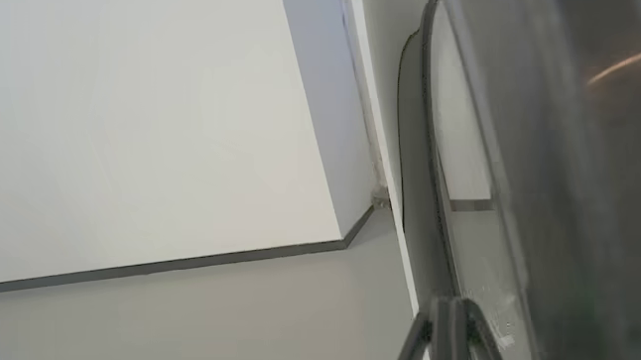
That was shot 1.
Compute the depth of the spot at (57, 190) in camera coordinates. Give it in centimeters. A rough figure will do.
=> The spot at (57, 190) sits about 189 centimetres away.
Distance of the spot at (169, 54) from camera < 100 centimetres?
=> No
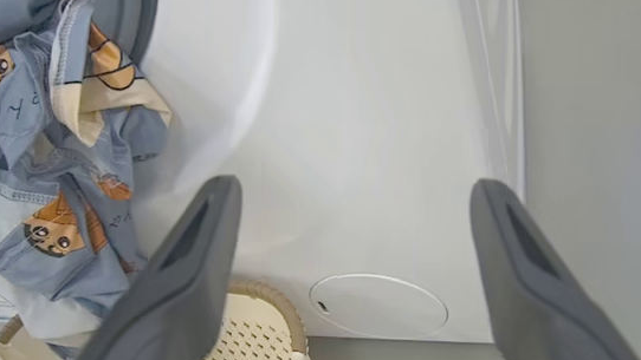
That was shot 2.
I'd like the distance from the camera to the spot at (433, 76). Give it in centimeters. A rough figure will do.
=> 26 centimetres, roughly.
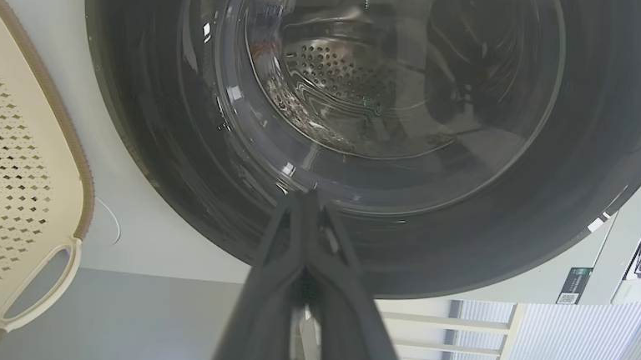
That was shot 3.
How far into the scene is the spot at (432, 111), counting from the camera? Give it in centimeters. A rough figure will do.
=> Approximately 37 centimetres.
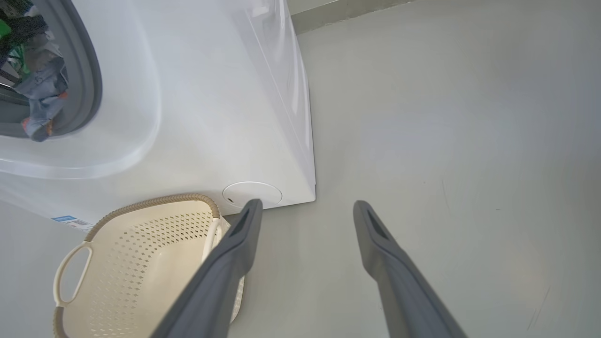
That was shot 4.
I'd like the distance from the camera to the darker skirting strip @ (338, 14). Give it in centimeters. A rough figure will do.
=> Close to 82 centimetres.
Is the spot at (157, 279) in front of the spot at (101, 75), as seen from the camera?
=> No
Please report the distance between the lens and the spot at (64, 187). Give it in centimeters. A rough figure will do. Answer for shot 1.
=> Looks like 188 centimetres.
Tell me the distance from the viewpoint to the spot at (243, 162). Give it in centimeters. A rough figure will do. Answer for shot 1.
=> It's about 165 centimetres away.
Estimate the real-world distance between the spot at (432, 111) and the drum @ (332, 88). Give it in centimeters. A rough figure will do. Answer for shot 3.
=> That's roughly 9 centimetres.
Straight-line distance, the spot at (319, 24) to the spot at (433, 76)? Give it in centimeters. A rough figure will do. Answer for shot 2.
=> Best guess: 6 centimetres.
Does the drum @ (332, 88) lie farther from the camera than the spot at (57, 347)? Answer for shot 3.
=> No
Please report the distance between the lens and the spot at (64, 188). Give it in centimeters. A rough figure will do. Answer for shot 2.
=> 36 centimetres or so.
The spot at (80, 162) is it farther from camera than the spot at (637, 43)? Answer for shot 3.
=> Yes
